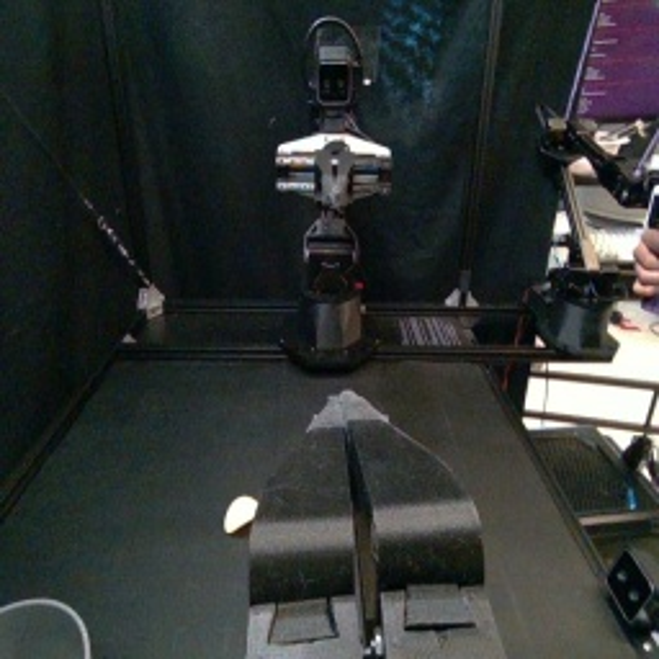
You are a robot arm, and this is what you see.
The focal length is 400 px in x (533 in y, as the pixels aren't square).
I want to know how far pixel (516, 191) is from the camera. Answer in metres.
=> approx. 1.016 metres
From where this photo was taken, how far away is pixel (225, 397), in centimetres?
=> approx. 71.3 centimetres
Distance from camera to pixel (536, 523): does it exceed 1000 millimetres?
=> no
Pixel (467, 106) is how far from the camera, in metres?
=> approx. 0.965 metres
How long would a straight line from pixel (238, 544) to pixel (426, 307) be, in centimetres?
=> approx. 69.1 centimetres
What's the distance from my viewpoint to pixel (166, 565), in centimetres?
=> approx. 45.1 centimetres
